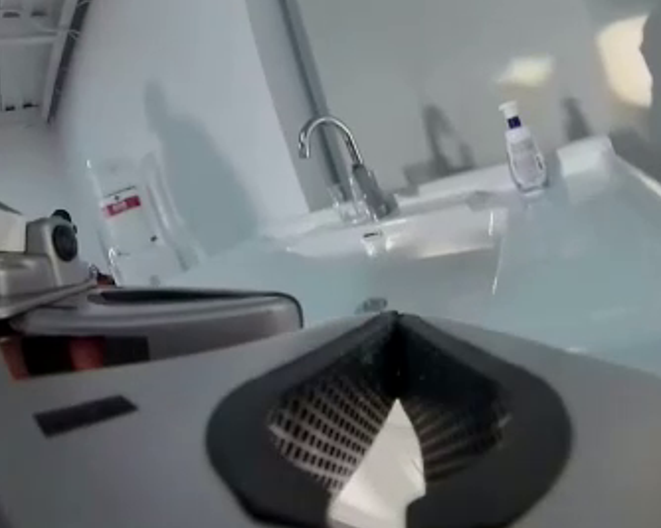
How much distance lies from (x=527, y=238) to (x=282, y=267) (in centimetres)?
54.4

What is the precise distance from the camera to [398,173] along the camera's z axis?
781 millimetres

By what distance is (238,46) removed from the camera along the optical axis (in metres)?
0.74

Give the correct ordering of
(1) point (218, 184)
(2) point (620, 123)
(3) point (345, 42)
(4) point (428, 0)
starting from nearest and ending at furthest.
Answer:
(2) point (620, 123), (4) point (428, 0), (3) point (345, 42), (1) point (218, 184)

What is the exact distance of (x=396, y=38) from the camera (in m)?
0.60

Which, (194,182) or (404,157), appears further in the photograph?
(194,182)

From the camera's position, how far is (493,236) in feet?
1.48

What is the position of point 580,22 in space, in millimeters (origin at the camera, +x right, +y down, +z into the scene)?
(521, -491, 346)

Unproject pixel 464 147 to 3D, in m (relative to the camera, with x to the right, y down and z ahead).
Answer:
(0.324, -0.279, 0.644)

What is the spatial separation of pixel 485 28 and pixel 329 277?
2.199ft

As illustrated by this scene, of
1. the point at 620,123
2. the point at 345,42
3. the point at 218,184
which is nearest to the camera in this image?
the point at 620,123

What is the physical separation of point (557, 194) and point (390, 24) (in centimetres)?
60.6

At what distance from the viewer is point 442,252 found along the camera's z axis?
53.4 centimetres

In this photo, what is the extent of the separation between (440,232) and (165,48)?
49.10 inches

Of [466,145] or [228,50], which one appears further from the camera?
[228,50]

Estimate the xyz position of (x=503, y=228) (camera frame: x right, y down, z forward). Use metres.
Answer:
(0.262, -0.043, 0.409)

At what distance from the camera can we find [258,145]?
85.8cm

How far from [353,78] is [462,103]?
0.32m

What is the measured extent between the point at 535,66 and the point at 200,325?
0.74 m

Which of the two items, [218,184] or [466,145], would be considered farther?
[218,184]

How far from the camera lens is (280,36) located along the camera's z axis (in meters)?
0.76

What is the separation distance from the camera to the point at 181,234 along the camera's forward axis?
1396 millimetres

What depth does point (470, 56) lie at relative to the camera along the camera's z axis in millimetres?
526
